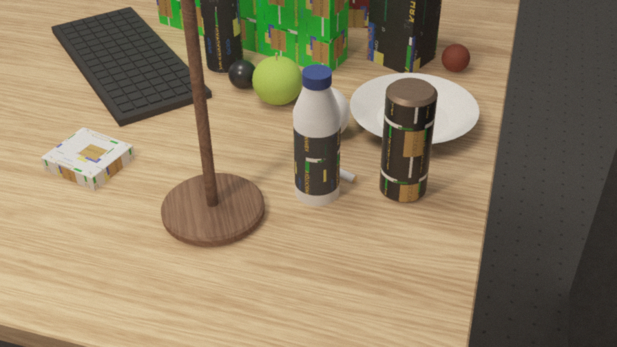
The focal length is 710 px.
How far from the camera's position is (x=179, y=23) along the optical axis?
1110 millimetres

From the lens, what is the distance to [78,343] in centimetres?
64.7

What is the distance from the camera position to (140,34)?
1.071 m

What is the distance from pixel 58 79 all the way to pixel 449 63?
1.794 ft

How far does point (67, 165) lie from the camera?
0.816m

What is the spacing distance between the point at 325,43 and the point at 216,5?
15.6cm

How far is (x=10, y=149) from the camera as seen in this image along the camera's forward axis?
87.5 cm

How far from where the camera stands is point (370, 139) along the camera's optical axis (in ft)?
2.904

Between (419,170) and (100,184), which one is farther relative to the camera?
(100,184)

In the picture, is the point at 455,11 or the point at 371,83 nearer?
the point at 371,83

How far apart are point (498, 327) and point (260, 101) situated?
2.849 ft

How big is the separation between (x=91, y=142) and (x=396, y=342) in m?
0.439

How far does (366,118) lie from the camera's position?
900mm

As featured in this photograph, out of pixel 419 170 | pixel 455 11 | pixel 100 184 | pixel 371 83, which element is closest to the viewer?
pixel 419 170

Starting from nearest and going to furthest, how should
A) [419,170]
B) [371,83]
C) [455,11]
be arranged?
1. [419,170]
2. [371,83]
3. [455,11]

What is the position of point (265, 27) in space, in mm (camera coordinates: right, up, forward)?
(-62, 208, 1021)

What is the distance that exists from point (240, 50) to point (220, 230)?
34.8 centimetres

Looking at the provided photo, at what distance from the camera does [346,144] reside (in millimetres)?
877

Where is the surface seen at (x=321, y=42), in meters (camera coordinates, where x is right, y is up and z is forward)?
(0.018, 0.180, 0.980)

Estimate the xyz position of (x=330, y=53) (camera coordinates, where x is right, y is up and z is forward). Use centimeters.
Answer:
(3.0, 16.6, 98.6)

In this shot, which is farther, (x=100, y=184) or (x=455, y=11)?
(x=455, y=11)

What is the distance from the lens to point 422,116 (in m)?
0.716

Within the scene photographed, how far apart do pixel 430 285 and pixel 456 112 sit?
0.968 ft
